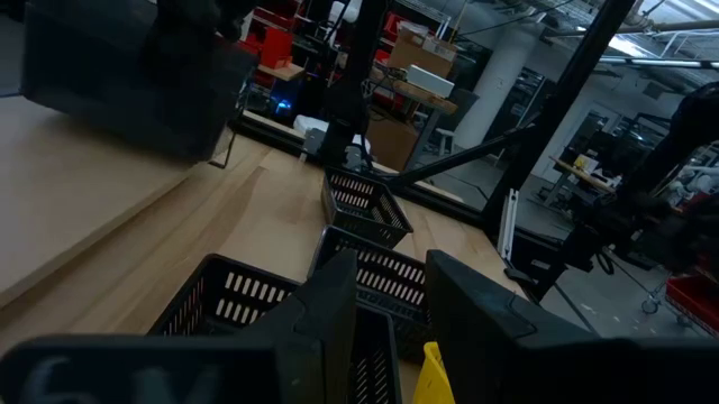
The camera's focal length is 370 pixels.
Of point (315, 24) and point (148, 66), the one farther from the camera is point (315, 24).
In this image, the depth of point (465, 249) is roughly 652 mm.
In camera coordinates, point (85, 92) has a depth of 365 mm.
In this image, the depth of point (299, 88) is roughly 3053 mm.
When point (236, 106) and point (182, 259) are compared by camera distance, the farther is point (236, 106).
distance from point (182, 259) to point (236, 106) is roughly 176 mm
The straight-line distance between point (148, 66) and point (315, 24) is 3018 mm.
